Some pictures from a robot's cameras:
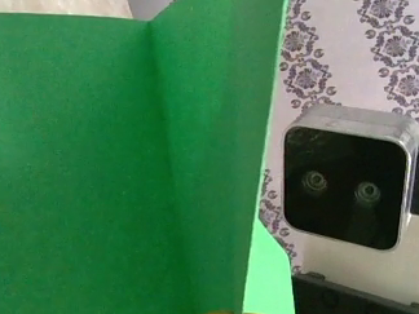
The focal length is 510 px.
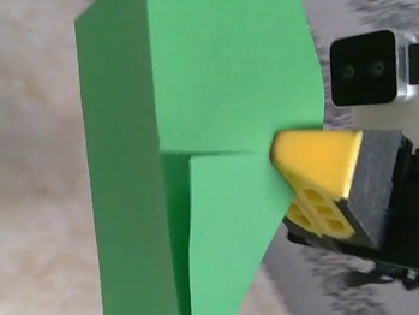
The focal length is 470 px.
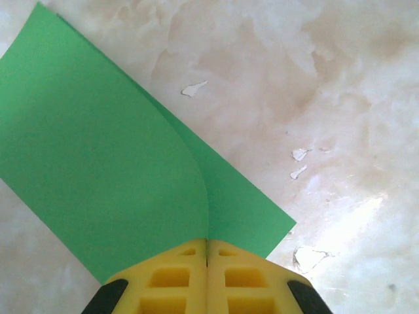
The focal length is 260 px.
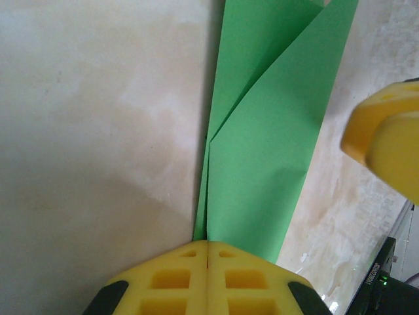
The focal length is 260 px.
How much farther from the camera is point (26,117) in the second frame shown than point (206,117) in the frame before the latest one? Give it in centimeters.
31.0 cm.
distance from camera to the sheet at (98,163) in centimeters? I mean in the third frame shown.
15.0 cm.
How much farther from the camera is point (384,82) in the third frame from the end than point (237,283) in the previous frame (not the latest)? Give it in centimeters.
20.7 cm.
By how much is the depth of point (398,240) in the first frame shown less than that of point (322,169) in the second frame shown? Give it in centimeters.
5.1 cm.
